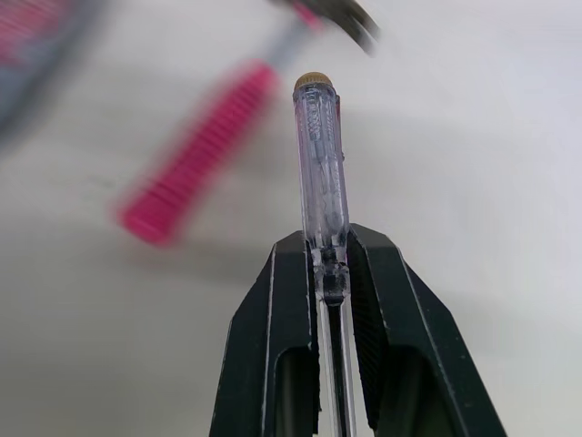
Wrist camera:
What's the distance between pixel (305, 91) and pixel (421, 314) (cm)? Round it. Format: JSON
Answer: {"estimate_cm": 8}
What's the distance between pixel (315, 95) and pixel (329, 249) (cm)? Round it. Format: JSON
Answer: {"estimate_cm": 5}
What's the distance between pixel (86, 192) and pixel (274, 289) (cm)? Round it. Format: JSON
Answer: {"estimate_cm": 12}
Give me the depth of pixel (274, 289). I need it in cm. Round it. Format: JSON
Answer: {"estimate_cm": 7}
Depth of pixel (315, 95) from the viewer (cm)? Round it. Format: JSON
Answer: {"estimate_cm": 11}
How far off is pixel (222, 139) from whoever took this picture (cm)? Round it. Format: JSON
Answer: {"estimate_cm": 16}
